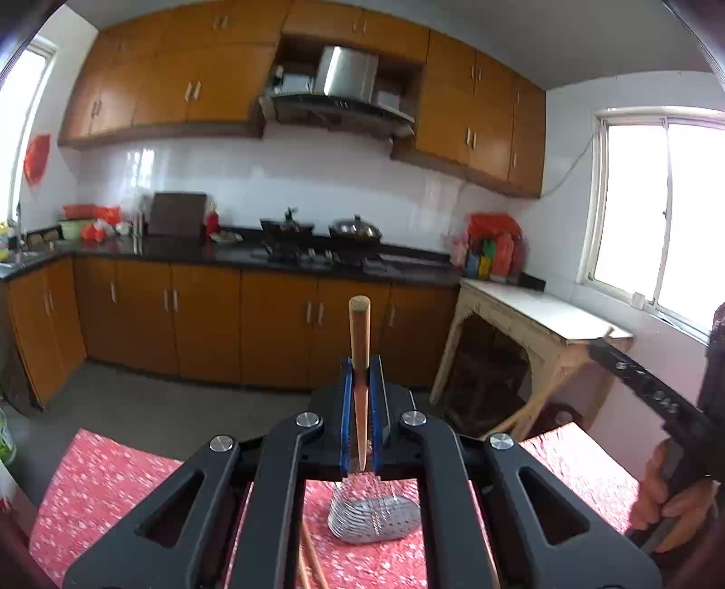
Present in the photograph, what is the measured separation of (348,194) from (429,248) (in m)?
0.713

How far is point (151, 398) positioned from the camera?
1103 mm

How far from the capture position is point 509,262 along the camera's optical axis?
1.755m

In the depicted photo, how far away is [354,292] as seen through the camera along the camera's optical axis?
137.8 centimetres

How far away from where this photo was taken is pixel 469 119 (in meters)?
1.419

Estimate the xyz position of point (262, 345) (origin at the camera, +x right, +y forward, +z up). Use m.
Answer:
(-0.509, 1.350, -0.264)

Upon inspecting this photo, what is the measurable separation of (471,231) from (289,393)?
1682 millimetres

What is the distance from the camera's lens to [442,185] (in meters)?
1.891

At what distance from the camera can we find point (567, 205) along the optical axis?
4.800ft

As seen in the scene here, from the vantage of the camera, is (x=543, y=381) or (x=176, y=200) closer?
(x=543, y=381)

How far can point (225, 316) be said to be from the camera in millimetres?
1253

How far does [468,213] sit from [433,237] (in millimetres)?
367

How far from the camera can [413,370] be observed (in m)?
1.634

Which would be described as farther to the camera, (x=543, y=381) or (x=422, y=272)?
(x=422, y=272)

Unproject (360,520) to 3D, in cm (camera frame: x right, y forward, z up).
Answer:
(-0.3, 30.7, -32.7)

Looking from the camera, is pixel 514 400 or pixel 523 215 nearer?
pixel 514 400

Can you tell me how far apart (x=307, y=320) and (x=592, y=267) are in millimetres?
1810
